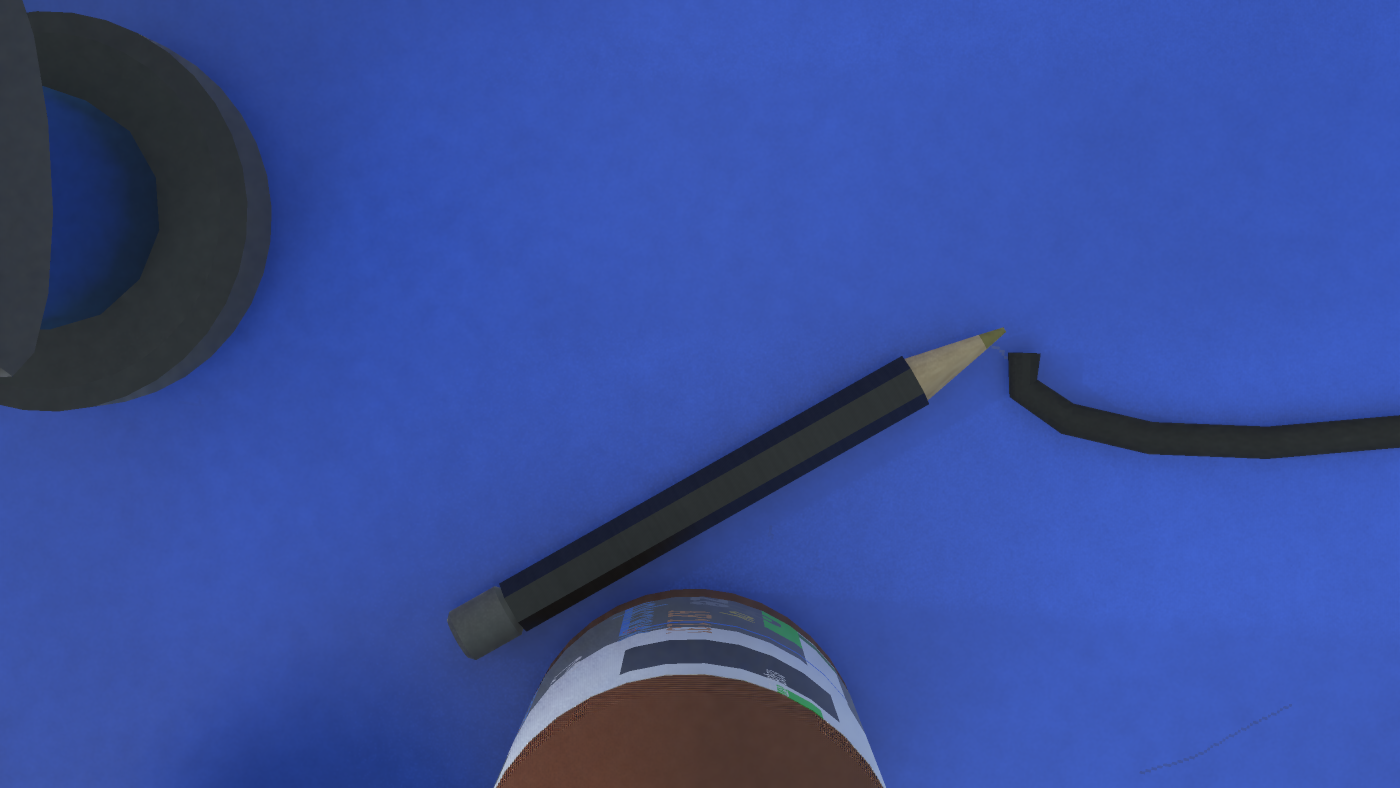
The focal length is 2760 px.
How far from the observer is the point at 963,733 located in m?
0.512

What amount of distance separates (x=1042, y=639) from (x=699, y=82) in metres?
0.121

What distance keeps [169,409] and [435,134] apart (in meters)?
0.071

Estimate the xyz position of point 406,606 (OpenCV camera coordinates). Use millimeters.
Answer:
(-54, 39, 511)

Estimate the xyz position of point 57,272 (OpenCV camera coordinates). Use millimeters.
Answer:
(-96, -18, 414)

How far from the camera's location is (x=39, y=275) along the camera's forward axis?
0.351 m

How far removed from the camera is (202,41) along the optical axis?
1.667ft

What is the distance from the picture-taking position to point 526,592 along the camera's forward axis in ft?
1.646

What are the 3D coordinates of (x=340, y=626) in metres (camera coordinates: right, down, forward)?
(-0.067, 0.043, 0.511)

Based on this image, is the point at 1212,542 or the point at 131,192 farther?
the point at 1212,542

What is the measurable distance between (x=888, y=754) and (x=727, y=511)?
2.17 inches

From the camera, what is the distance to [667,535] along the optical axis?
50.1cm

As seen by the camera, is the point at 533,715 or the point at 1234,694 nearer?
the point at 533,715

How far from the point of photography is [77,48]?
1.553ft

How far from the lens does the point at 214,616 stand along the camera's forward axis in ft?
1.678

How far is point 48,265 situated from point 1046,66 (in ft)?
0.712

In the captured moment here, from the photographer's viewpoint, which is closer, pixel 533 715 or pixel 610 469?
pixel 533 715

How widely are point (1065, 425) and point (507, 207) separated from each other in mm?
110

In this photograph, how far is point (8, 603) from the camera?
1.678 feet

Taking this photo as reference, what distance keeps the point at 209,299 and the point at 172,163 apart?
2.4cm

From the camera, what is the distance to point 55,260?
0.409 m
